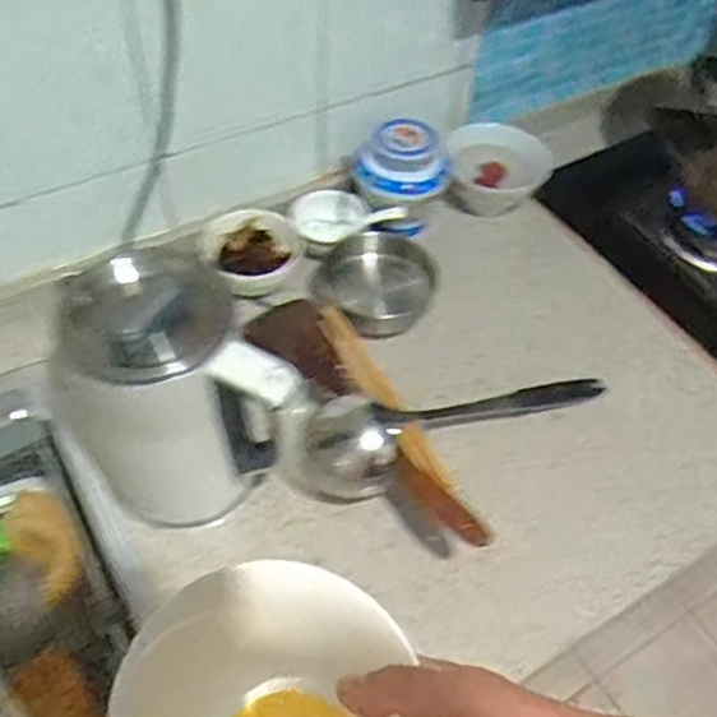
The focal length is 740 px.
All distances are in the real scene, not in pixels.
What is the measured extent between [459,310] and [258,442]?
347mm

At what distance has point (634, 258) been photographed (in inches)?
40.03

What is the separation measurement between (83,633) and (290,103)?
1.970 ft

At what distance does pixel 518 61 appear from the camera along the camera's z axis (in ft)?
3.36

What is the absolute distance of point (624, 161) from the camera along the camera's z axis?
95.6 centimetres

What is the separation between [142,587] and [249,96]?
1.749ft

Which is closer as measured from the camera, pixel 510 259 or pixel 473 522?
pixel 473 522

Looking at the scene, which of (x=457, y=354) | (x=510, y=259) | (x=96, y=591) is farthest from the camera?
(x=510, y=259)

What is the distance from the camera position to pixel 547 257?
0.95m

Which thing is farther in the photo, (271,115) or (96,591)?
(271,115)

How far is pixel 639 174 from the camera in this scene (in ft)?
3.12

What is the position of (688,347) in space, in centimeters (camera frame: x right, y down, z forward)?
(38.4, -1.3, 85.6)

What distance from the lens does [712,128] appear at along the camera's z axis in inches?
32.54

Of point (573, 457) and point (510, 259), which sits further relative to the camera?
point (510, 259)

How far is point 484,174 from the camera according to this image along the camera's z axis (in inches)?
40.00

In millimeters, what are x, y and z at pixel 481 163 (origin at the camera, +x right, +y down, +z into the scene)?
(169, -267, 1009)

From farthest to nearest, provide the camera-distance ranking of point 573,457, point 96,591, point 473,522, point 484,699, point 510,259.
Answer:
point 510,259 → point 573,457 → point 96,591 → point 473,522 → point 484,699

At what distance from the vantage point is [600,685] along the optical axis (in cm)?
145.2

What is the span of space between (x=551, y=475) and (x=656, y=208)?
0.43m

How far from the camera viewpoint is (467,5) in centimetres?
89.2

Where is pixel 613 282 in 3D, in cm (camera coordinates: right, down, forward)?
(31.6, -9.4, 91.5)

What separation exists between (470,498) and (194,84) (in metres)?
0.52

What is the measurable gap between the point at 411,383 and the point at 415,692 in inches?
22.13
